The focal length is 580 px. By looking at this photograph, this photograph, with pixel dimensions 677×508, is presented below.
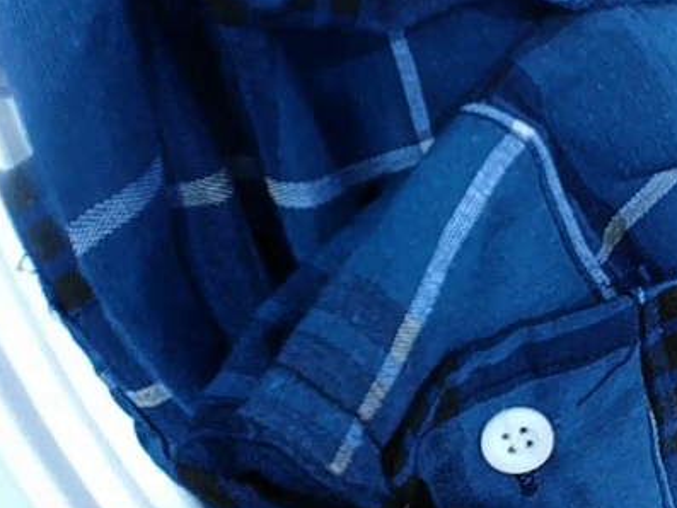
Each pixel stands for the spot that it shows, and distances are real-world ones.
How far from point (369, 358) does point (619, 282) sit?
0.043 metres

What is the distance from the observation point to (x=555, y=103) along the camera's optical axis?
0.084 m

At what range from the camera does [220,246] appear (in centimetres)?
8.9

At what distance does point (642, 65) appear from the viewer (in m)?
0.080

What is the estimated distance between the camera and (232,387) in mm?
85

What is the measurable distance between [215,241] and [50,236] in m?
0.031

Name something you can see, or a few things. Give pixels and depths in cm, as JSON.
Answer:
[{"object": "shirt", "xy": [507, 219], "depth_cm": 8.5}]

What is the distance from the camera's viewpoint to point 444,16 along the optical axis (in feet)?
0.279

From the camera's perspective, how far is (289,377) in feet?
0.271

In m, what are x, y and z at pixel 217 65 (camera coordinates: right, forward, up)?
(-0.018, 0.082, 0.028)

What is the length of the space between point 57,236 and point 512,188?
0.075 m

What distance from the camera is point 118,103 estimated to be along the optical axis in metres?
0.079

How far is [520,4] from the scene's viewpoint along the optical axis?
3.30 inches

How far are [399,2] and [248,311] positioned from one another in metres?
0.054

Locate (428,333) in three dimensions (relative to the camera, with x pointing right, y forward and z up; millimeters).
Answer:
(13, 84, -12)
